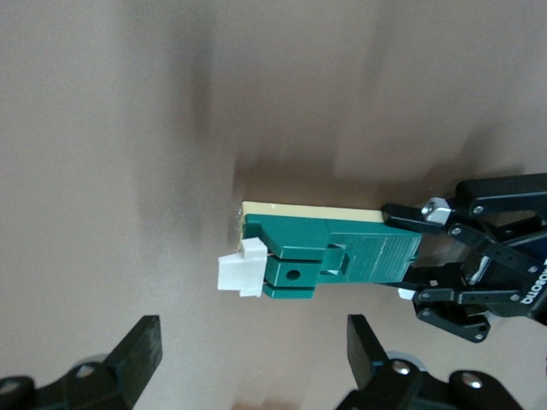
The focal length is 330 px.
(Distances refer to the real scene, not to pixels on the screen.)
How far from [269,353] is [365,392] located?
23.7 cm

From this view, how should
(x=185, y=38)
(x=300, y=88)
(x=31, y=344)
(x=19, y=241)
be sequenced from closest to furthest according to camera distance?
(x=185, y=38)
(x=300, y=88)
(x=19, y=241)
(x=31, y=344)

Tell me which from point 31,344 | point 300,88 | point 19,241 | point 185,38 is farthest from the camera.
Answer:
point 31,344

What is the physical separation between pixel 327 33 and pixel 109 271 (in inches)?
8.25

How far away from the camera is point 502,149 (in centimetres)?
22.8

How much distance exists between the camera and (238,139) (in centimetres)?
19.8

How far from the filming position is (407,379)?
0.099 metres

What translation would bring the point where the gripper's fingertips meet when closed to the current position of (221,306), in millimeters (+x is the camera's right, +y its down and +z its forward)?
(-33, 21, 103)

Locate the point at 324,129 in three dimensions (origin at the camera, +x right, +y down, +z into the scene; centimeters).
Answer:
(3.0, -4.7, 20.2)

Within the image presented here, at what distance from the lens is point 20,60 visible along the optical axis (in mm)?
163

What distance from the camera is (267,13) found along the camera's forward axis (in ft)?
0.547

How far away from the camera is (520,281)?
0.730 ft

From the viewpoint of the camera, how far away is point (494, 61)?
19.5 centimetres

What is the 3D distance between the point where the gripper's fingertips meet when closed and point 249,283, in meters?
0.035

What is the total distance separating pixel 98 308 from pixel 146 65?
0.185m

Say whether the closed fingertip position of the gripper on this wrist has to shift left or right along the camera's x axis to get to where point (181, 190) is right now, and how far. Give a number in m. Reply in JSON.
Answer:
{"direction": "left", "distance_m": 0.049}

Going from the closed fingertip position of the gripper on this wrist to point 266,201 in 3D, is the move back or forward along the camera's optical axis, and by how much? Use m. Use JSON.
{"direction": "forward", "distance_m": 0.059}

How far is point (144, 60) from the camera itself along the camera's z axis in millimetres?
170

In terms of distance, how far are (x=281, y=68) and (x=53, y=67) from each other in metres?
0.117

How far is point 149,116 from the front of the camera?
185 mm

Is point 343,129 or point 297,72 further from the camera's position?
point 343,129

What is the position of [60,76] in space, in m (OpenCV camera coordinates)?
(-0.111, -0.067, 0.169)

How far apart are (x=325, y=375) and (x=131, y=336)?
0.264 m

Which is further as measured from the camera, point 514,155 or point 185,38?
point 514,155

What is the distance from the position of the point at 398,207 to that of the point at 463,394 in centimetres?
15.0

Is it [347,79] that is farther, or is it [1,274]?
[1,274]

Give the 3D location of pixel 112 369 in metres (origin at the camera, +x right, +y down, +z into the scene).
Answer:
(-0.056, 0.056, 0.113)
